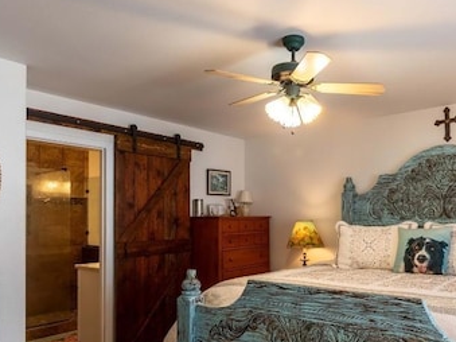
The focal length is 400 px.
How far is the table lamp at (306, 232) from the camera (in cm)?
407.8
